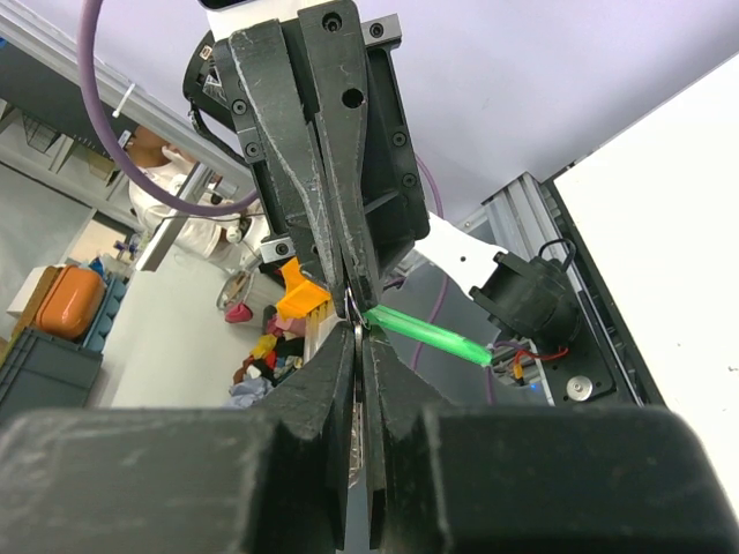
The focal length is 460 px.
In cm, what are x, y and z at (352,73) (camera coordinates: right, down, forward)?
(-0.5, -7.5, 16.8)

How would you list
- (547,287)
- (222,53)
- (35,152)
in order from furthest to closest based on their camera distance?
(35,152)
(547,287)
(222,53)

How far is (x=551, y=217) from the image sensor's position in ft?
2.205

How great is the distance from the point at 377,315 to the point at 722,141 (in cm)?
59.6

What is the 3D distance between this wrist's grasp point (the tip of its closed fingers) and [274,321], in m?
2.586

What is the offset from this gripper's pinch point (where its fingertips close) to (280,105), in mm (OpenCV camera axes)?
(-30, -82, 20)

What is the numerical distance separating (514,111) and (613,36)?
151mm

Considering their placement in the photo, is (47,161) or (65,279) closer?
(65,279)

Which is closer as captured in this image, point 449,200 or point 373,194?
point 373,194

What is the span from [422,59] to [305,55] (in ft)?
1.597

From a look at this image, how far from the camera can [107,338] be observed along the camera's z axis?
7.195 ft

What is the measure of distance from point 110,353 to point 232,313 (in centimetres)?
68.4

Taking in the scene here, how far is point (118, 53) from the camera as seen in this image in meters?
0.575

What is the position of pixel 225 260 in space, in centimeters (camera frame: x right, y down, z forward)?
(-50.7, -5.4, 163.0)

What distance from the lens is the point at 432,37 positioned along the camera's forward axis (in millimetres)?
584

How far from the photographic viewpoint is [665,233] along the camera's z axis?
1.739 ft

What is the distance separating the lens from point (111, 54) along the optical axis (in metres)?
0.576

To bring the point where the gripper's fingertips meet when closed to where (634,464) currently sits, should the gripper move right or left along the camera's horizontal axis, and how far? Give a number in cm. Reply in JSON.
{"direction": "right", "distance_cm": 2.2}

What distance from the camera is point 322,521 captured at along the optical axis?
0.208 ft

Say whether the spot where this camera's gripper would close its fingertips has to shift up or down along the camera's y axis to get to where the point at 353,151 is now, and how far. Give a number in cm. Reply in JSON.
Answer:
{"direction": "up", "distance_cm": 6.1}

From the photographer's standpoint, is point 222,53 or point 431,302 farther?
point 431,302

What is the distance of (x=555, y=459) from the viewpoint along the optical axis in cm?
3.1

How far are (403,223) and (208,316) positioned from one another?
264.7cm

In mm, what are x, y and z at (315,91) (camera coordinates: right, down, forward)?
(-19, -69, 171)

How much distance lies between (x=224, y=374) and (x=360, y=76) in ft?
8.380

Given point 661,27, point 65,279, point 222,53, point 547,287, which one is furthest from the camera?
point 65,279

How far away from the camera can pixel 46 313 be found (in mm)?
2001
